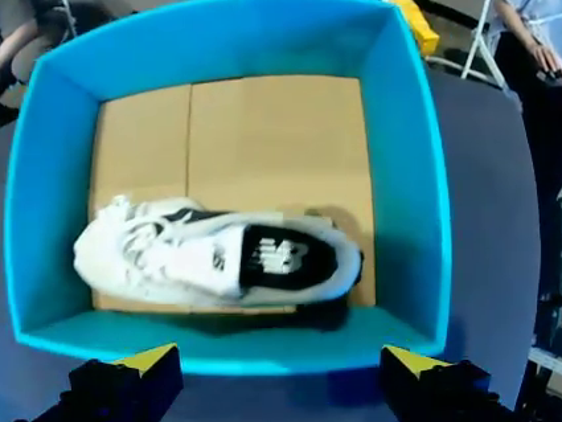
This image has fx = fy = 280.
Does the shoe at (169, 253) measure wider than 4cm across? yes
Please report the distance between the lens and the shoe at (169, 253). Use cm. 21.1cm
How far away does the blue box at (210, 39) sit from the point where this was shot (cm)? 21.6cm
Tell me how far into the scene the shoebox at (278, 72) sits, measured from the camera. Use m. 0.289m
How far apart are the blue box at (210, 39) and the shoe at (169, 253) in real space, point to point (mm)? 215mm
